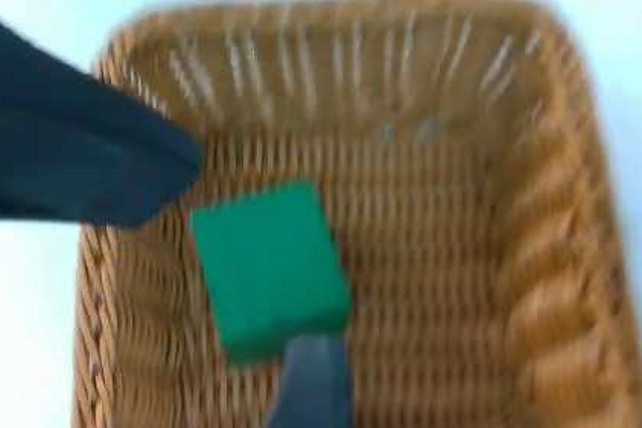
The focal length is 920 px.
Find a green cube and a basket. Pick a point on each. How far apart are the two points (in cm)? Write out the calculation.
Green cube: pixel (273, 268), depth ≈ 33.4 cm
Basket: pixel (434, 111), depth ≈ 40.6 cm
Gap across the image ≈ 9.3 cm
Depth gap = 40.6 − 33.4 = 7.2 cm
Straight-line distance = √(gap across the image² + depth gap²) = √(9.3² + 7.2²) = 11.8 cm
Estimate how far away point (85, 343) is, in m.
0.327
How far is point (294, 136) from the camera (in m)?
0.412
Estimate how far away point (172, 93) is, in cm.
39.3
